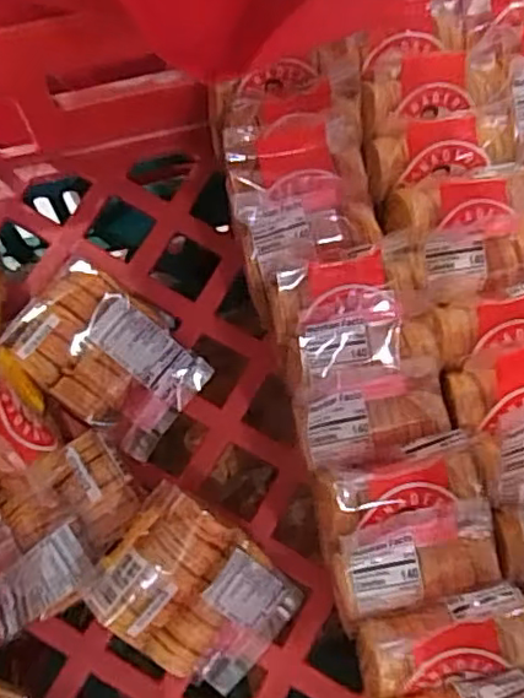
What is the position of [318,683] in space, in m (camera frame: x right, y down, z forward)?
(0.035, 0.212, 0.465)

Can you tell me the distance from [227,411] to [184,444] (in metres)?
0.071

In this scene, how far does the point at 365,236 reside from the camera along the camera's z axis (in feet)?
1.484

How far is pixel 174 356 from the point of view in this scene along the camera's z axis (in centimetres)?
48.9

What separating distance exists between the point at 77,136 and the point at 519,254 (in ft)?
1.056

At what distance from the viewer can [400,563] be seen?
39.4cm

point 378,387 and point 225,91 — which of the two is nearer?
point 378,387

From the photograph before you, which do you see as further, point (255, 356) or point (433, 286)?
point (255, 356)

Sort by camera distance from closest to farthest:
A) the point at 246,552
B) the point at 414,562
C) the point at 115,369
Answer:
the point at 414,562 < the point at 246,552 < the point at 115,369

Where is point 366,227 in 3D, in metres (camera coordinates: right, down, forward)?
(0.065, -0.076, 0.453)

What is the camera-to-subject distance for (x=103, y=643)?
0.468m

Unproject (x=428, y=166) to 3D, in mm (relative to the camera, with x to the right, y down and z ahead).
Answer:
(106, -117, 462)

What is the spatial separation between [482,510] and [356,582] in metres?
0.080

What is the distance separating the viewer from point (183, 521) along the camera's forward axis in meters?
0.418

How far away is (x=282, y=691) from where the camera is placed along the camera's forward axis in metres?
0.462

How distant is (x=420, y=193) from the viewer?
45.3 centimetres

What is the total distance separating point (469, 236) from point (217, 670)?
31.2 centimetres

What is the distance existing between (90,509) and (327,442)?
15.6 centimetres

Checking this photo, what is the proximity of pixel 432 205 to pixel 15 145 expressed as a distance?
30.1 cm

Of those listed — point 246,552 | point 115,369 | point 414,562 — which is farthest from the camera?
point 115,369

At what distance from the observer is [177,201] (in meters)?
0.545

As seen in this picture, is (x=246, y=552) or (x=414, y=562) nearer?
(x=414, y=562)

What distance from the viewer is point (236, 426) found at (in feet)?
1.656
